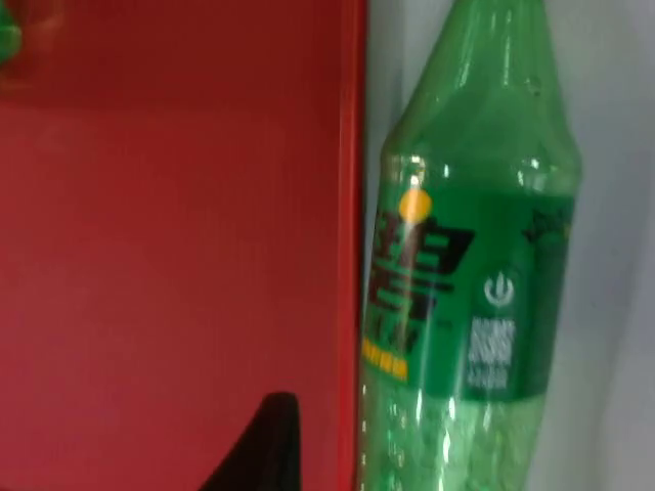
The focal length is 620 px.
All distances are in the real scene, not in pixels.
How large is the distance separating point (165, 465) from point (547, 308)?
176 mm

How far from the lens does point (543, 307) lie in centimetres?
18.1

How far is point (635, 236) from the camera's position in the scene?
0.729ft

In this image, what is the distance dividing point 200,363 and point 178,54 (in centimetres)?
12.5

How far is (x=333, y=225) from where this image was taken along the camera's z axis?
0.794ft

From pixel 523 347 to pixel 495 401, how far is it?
18 millimetres

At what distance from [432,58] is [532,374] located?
0.117 m

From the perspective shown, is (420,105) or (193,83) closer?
(420,105)

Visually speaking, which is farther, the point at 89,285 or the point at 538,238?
the point at 89,285

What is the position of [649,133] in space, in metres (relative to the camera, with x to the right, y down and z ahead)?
(0.111, -0.045, 0.217)

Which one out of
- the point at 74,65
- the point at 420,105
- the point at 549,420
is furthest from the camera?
the point at 74,65

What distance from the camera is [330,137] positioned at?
23.8cm

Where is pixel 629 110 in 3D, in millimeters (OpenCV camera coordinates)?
(105, -53, 218)

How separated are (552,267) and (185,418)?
16.4 cm

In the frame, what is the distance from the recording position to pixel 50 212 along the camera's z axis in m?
0.267

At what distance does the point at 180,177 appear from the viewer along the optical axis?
0.253m

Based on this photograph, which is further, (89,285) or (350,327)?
(89,285)

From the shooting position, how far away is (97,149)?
25.9cm

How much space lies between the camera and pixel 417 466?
19.2 centimetres

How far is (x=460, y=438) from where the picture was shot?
7.29 inches

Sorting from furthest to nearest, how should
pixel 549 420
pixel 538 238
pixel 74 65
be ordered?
pixel 74 65
pixel 549 420
pixel 538 238

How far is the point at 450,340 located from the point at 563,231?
0.149 feet

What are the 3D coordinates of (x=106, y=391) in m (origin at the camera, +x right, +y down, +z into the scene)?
(-0.095, 0.055, 0.272)
